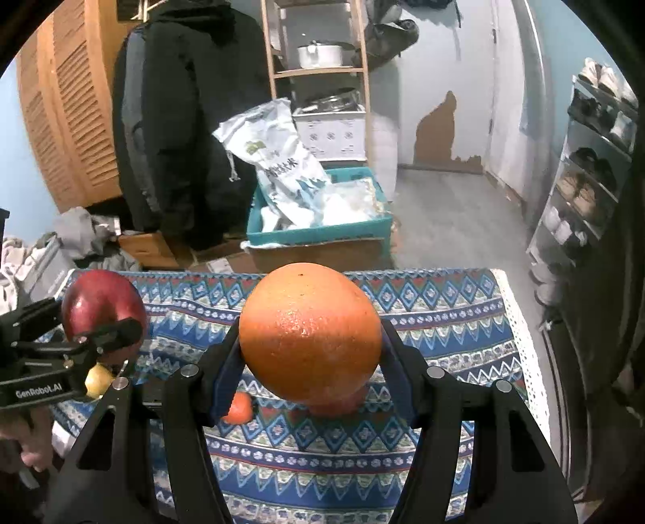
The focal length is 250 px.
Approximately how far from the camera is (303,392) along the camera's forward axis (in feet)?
0.295

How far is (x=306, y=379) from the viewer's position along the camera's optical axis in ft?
0.287

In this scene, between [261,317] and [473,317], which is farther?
[473,317]

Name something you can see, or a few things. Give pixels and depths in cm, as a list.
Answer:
- apple (103, 306): 12.0 cm
- small orange fruit (240, 407): 25.3 cm

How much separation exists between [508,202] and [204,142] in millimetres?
1644

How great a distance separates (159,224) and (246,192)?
0.339 m

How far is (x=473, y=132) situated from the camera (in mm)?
1271

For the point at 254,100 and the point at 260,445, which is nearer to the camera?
the point at 260,445

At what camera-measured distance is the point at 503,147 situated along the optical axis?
1.172m

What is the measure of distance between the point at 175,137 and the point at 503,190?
1815 millimetres

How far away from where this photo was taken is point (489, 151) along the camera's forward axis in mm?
1313

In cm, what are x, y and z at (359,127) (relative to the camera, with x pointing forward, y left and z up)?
(67.1, -14.5, 40.4)

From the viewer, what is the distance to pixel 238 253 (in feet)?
2.726

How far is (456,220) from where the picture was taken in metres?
1.102

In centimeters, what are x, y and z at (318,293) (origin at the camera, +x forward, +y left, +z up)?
(9.5, -0.2, -1.3)

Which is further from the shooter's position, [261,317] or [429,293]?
[429,293]

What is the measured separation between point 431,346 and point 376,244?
1.065 feet

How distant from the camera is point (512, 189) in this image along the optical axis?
1.213 metres
